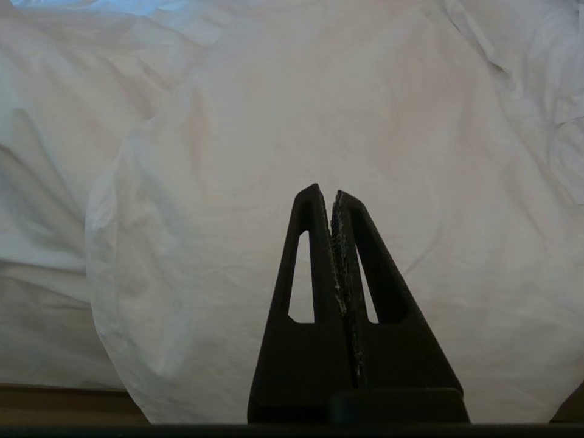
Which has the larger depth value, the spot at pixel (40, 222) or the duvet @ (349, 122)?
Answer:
The spot at pixel (40, 222), I'd say.
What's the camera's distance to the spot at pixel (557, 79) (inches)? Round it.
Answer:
It's about 17in away.
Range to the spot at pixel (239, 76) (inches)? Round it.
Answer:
Roughly 13in.
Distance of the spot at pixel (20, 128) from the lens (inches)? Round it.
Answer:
The camera is 13in from the spot at pixel (20, 128).
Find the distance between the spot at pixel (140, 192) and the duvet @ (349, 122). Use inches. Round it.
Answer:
Estimated: 6in.
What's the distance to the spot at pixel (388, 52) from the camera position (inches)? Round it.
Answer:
13in, roughly.
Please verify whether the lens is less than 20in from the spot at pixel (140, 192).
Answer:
Yes
